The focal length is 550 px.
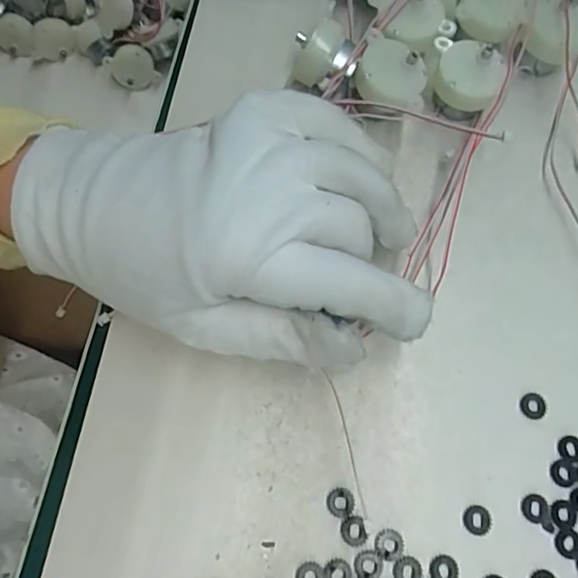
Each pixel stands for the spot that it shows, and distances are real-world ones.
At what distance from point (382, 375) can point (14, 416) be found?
0.226 meters

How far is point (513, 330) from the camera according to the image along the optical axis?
9.55 inches

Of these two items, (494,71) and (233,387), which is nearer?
(233,387)

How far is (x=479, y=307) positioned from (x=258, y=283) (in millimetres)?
111

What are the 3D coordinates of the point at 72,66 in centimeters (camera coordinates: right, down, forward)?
(-17.9, -18.5, 45.2)

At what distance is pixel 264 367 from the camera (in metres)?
0.229

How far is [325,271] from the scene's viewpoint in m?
0.194

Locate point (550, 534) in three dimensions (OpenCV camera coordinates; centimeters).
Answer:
(10.1, 9.4, 21.5)

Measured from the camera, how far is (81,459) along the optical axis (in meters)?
0.221

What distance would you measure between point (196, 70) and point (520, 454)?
36.7cm

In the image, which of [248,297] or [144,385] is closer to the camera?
[248,297]

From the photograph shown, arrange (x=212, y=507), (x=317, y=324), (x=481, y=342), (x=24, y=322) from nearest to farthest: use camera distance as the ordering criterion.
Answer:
(x=317, y=324), (x=212, y=507), (x=481, y=342), (x=24, y=322)

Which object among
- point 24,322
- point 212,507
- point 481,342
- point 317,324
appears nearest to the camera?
point 317,324

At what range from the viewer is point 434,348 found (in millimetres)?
238

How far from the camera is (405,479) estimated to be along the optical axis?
0.220m

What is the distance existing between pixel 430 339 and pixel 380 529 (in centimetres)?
7.9

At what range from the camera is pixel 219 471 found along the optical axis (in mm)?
217

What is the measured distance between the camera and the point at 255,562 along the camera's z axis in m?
0.208

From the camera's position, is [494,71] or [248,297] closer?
[248,297]

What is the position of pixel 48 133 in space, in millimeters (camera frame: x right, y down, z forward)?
(-100, -65, 228)

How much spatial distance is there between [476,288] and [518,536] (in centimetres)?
10.1

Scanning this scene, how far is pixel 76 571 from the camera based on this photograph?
0.207 meters

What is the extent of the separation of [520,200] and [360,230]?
10.7 cm
